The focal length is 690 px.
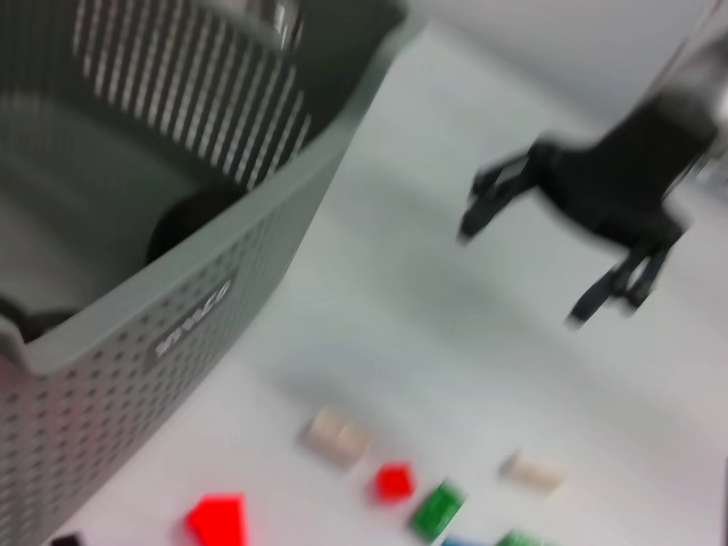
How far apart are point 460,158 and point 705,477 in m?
0.33

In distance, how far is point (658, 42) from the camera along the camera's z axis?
0.82 metres

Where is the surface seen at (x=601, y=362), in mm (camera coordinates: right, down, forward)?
(176, 61, 503)

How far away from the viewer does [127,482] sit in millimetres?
321

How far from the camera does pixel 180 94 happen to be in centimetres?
44.1

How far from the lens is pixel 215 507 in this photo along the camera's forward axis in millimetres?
312

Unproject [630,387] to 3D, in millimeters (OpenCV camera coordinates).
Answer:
(195, 78, 496)

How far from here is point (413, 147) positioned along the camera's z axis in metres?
0.62

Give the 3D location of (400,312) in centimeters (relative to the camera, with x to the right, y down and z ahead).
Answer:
(3.0, 2.3, 46.2)

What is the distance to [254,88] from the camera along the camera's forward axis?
0.42 metres

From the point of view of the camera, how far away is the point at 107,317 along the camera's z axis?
0.19m

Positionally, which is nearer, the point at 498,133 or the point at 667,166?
the point at 667,166

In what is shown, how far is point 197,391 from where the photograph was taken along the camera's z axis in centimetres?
36.5

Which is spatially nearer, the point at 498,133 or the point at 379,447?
the point at 379,447

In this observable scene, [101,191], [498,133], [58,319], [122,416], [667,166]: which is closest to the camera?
[122,416]

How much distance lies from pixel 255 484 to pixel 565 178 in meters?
0.22

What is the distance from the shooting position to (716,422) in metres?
0.50

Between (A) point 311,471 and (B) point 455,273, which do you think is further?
(B) point 455,273

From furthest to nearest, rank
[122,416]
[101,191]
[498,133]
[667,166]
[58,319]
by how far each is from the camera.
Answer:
[498,133], [101,191], [667,166], [58,319], [122,416]

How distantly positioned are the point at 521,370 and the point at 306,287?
0.509 feet

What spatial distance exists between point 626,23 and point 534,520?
25.63 inches

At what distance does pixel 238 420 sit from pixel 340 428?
54mm

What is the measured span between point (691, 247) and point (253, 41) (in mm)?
481
